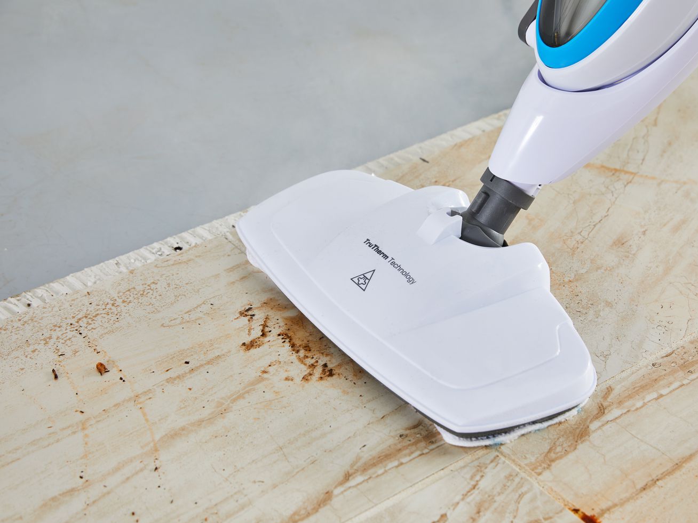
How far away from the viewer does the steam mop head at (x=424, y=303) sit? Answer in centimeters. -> Its depth is about 82.5 centimeters.
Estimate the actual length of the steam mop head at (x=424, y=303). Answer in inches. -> Looks like 10.9 inches.
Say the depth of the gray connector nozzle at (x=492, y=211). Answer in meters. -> Maybe 0.866 meters.
